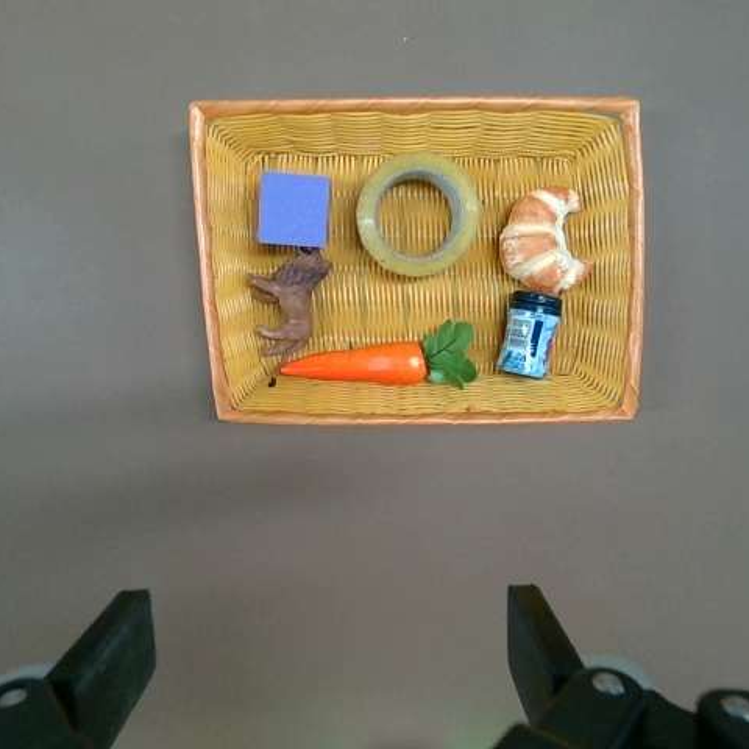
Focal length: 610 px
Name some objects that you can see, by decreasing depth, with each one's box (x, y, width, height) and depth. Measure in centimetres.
- orange carrot: [281, 342, 147, 42], 58.7 cm
- blue jar: [496, 292, 66, 87], 57.1 cm
- yellow wicker basket: [189, 98, 455, 326], 56.9 cm
- croissant: [499, 187, 94, 108], 55.2 cm
- yellow tape roll: [357, 151, 122, 125], 54.8 cm
- blue block: [257, 172, 74, 76], 52.7 cm

